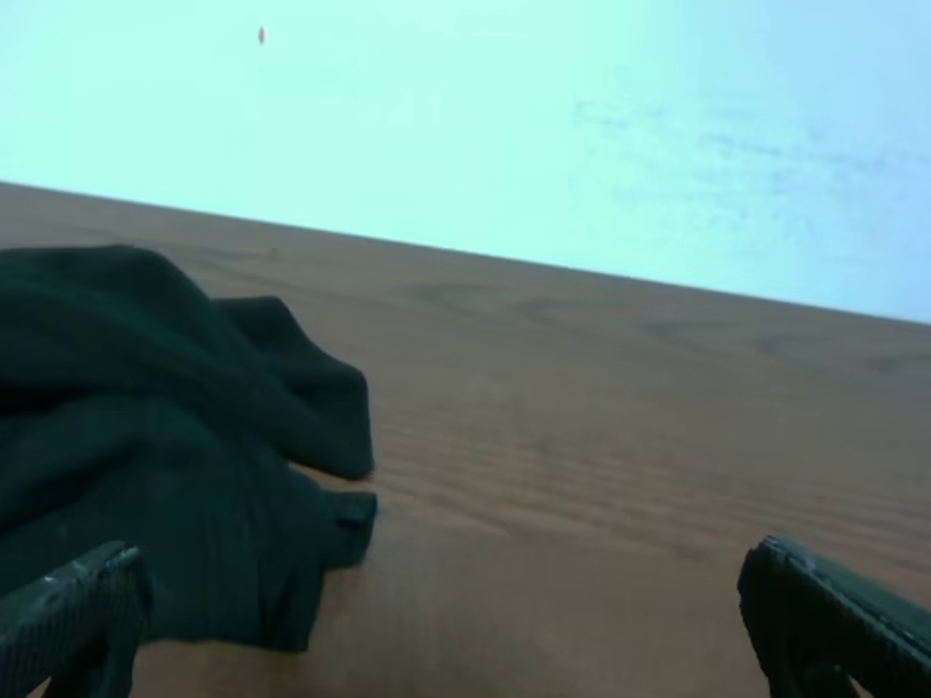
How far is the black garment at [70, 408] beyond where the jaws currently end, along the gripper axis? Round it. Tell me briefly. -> Around 17 centimeters to go.
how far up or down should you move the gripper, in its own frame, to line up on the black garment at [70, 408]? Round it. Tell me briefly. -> You'd move 8 centimeters down.
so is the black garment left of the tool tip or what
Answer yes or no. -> yes
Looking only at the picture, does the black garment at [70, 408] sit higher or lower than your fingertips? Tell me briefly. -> The black garment at [70, 408] is higher in the picture.
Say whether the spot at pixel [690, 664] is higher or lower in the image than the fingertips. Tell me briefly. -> The spot at pixel [690, 664] is lower in the image.
